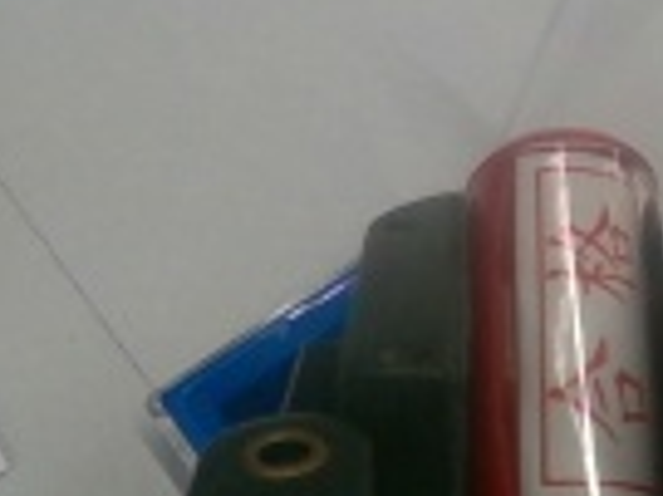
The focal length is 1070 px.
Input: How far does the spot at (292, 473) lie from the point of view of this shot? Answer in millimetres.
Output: Measured from the camera, the spot at (292, 473) is 70mm away.
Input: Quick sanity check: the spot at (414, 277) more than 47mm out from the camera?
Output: Yes
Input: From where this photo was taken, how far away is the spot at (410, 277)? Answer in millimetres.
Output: The camera sees the spot at (410, 277) at a depth of 90mm.
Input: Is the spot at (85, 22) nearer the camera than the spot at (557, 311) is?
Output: No
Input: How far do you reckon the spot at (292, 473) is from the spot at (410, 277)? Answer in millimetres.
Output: Going straight from the spot at (292, 473) to the spot at (410, 277) covers 26mm.
